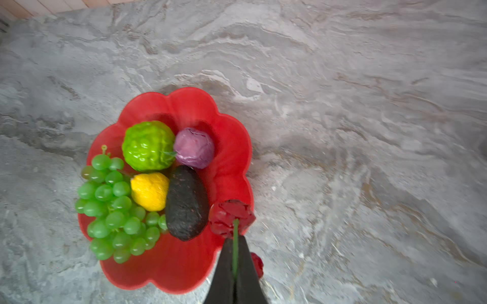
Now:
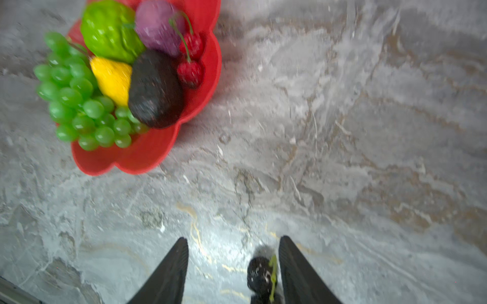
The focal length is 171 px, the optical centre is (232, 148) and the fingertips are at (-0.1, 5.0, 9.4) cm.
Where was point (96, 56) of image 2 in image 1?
[135, 174]
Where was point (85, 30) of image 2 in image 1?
[128, 150]
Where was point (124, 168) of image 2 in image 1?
[160, 286]
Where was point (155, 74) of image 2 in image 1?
[193, 200]
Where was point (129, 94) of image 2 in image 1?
[163, 207]
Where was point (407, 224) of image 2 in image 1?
out of view
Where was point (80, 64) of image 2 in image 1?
[121, 181]
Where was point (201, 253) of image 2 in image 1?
out of view
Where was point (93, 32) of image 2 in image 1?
[135, 153]
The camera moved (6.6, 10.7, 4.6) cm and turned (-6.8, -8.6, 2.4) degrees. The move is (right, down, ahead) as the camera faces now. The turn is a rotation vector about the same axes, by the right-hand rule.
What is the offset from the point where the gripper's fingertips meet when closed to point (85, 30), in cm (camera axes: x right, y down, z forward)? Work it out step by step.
Same point in image 1: (128, 150)
Lens distortion: small
With the camera's turn undone = (128, 150) rotated by (6.8, 8.6, -2.4) degrees = (160, 134)
Parallax in y = 134 - 30 = 104 px
Pixels from centre = 134 - 148 = -14 px
Depth = (focal length * move down - pixels from centre * move ahead) / parallax = (171 * 10.7 - (-14) * 4.6) / 104 = (1829.7 - (-64.4)) / 104 = 1894.1 / 104 = 18.2 cm
Right of the camera ~ -15.6 cm
Down from the camera ~ -11.9 cm
Offset = (right, down, depth) - fingertips = (-15.6, -11.9, 18.2) - (-0.1, 5.0, 9.4) = (-15.5, -16.9, 8.8) cm
Between the fingers? no
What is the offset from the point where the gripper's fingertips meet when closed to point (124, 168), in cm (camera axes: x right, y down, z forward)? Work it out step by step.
Same point in image 1: (160, 286)
Lens distortion: small, but non-square pixels can throw off triangulation
Depth ~ 17.3 cm
Right of the camera = (x - centre x) * depth / focal length = (124 - 232) * 17.3 / 171 = -10.9 cm
Down from the camera = (y - centre y) * depth / focal length = (168 - 148) * 17.3 / 171 = 2.0 cm
Offset = (right, down, depth) - fingertips = (-10.9, 2.0, 17.3) - (-0.1, 5.0, 9.4) = (-10.8, -3.0, 7.9) cm
Between the fingers? no
